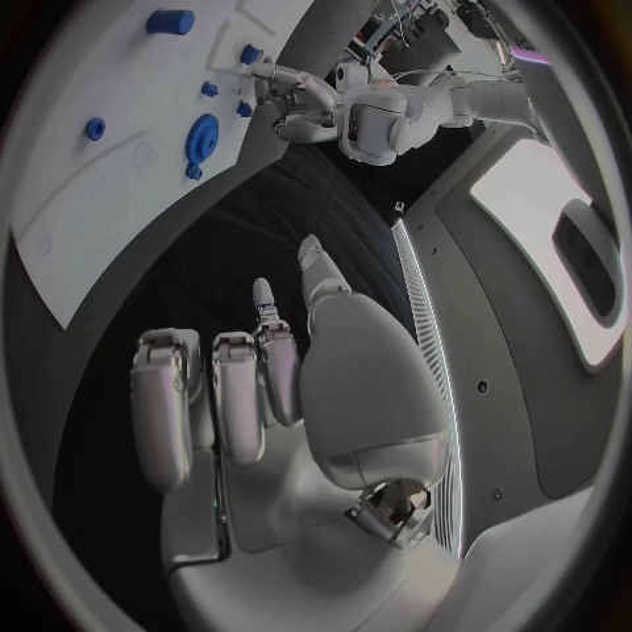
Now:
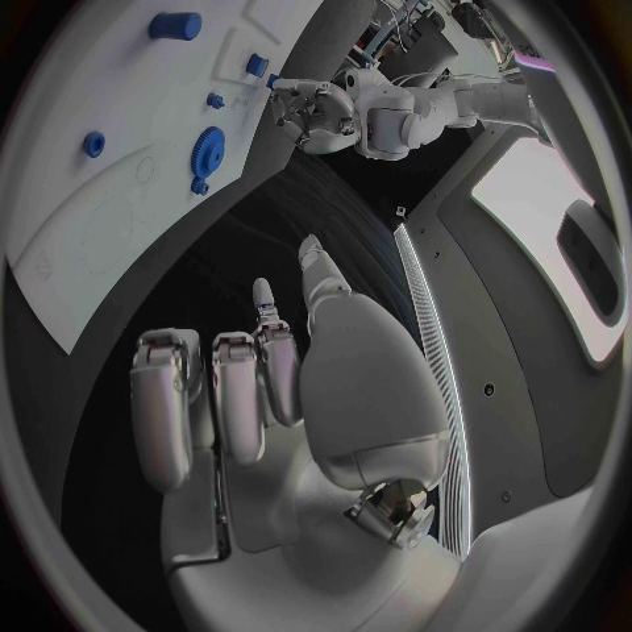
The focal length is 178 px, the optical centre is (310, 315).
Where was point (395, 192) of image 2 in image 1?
[392, 187]
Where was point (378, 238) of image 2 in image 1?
[375, 233]
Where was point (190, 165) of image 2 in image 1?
[184, 150]
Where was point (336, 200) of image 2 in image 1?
[334, 193]
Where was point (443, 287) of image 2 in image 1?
[439, 284]
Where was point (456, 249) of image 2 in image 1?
[453, 246]
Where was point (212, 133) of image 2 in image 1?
[206, 120]
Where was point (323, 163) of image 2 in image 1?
[322, 155]
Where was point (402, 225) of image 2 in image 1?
[400, 220]
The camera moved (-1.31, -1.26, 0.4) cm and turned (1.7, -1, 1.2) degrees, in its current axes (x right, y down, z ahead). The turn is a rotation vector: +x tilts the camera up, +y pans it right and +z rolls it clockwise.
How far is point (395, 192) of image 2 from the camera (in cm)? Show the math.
In image 1: (392, 187)
Lens distortion: too large to triangulate
Estimated depth ≈ 242.9 cm
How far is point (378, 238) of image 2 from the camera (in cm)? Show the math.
In image 1: (375, 233)
Lens distortion: too large to triangulate
Estimated depth ≈ 218.5 cm
